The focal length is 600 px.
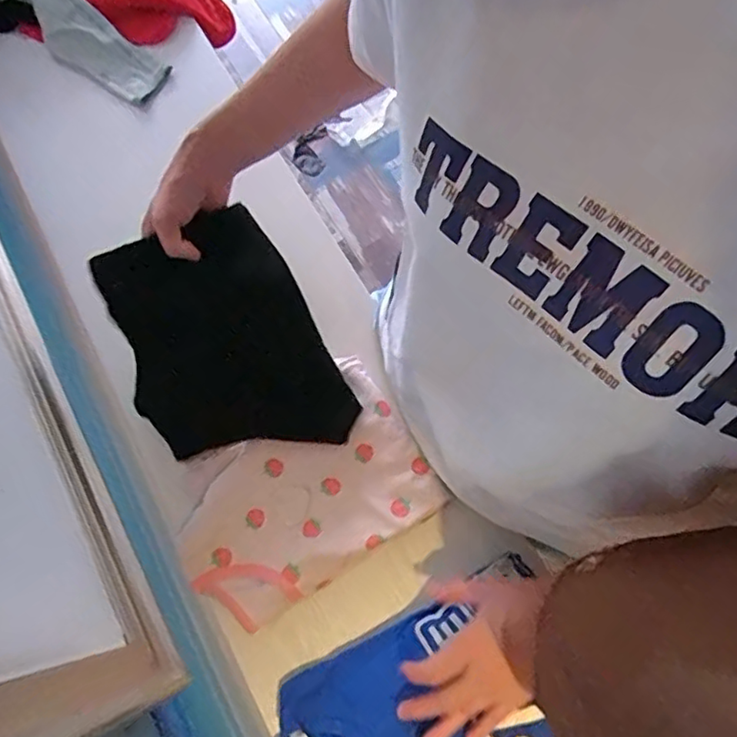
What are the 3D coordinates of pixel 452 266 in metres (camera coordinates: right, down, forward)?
(0.036, -0.044, 0.260)

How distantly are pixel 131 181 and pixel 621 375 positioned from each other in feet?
3.548

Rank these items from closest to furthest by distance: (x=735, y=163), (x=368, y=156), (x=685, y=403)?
(x=735, y=163)
(x=685, y=403)
(x=368, y=156)

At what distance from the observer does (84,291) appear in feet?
3.552

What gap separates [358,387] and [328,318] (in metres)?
0.421

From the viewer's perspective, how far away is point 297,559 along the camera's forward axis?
0.614 m

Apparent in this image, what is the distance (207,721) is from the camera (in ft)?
2.076

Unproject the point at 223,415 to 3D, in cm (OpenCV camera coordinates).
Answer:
(-15.8, 5.1, 65.5)

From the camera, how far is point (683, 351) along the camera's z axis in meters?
0.207

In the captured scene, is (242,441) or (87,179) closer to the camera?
(242,441)

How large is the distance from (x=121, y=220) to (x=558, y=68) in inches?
41.87

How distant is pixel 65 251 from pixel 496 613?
941 mm

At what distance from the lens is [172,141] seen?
1136 millimetres

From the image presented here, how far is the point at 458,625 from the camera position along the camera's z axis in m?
0.571

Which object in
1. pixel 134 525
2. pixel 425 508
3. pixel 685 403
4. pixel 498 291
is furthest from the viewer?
pixel 134 525

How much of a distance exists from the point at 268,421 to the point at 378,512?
15.4 centimetres

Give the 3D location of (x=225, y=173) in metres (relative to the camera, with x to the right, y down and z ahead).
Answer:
(-0.141, -0.191, 0.589)

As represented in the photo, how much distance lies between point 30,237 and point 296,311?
24.98 inches

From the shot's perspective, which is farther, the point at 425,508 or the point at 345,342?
the point at 345,342

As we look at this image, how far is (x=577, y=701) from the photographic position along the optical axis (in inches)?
13.13

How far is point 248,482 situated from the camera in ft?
2.098

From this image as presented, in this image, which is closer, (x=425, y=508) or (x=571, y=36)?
(x=571, y=36)

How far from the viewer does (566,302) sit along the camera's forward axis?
231mm
